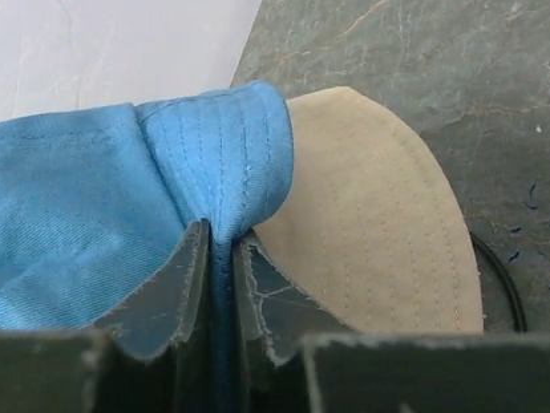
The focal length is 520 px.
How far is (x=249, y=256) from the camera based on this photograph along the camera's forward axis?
0.117m

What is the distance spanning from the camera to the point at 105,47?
601mm

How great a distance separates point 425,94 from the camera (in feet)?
1.138

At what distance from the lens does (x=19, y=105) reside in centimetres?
56.9

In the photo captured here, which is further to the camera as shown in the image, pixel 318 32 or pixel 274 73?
pixel 274 73

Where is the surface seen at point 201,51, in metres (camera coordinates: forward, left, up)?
(0.657, 0.096, 0.202)

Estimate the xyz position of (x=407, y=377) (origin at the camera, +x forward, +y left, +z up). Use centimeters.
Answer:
(3.4, -0.8, -1.1)

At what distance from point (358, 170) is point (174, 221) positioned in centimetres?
6.9

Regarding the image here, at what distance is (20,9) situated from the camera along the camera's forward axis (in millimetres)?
546

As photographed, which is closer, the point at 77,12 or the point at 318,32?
the point at 318,32

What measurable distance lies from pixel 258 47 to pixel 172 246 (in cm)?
46.6

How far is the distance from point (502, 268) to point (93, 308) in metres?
0.210

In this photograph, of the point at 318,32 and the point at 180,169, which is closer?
the point at 180,169

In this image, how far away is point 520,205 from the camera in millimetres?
273

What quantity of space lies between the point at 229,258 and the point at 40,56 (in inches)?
21.54

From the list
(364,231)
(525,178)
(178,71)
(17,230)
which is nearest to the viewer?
(17,230)

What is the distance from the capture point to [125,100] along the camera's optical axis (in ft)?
2.055

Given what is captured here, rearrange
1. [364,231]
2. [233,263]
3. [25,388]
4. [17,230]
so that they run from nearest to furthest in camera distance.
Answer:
[25,388] < [233,263] < [17,230] < [364,231]

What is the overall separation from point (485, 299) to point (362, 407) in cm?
26.2

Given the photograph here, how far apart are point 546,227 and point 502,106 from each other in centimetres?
7.6

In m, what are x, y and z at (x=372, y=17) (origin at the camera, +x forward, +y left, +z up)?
(0.416, -0.078, 0.152)

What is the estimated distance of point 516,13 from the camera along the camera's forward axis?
30.6 cm

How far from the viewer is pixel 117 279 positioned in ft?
0.457
